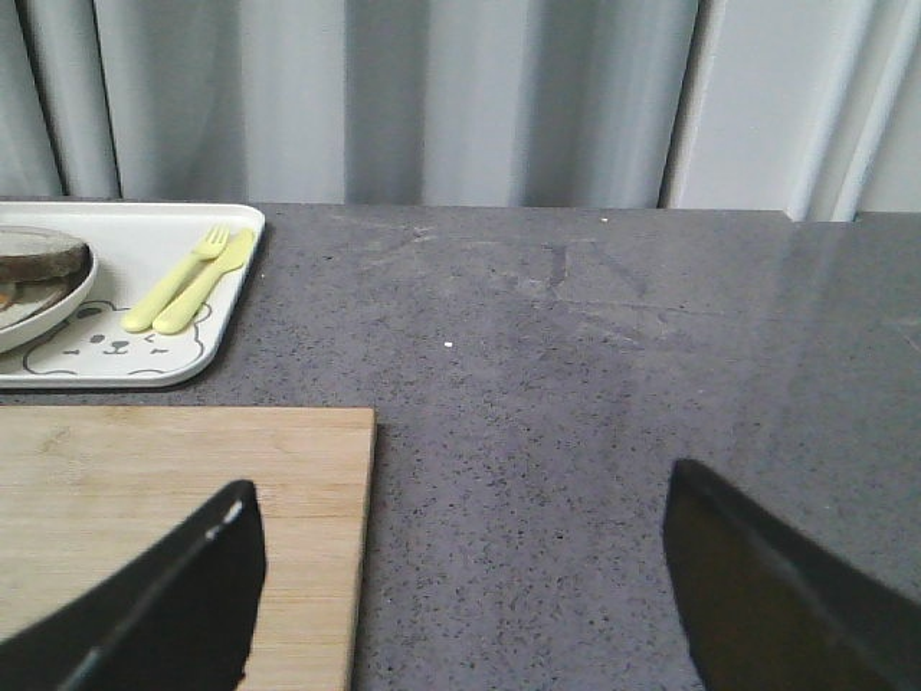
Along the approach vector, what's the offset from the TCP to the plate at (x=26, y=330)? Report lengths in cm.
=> 33 cm
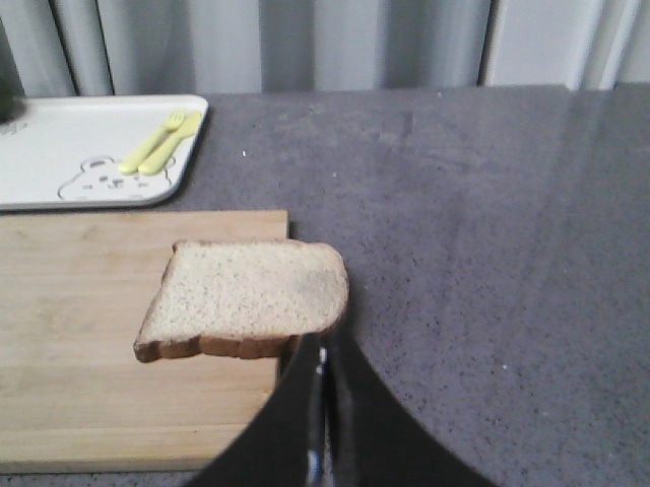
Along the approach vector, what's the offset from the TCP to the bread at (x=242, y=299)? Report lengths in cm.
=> 21 cm
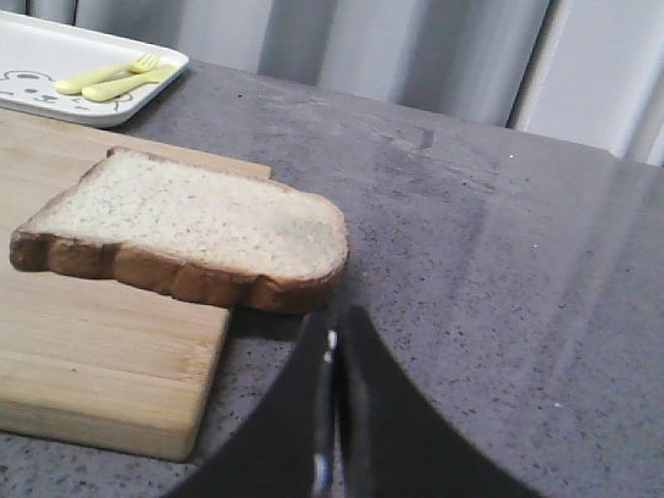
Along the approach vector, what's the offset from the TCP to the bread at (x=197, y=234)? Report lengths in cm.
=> 15 cm
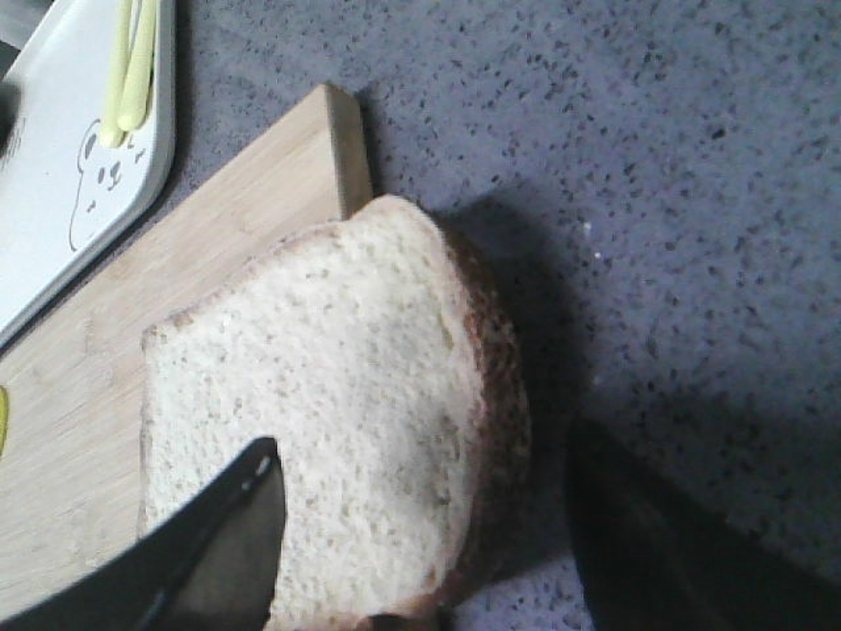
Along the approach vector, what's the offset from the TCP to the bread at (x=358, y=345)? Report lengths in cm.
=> 5 cm
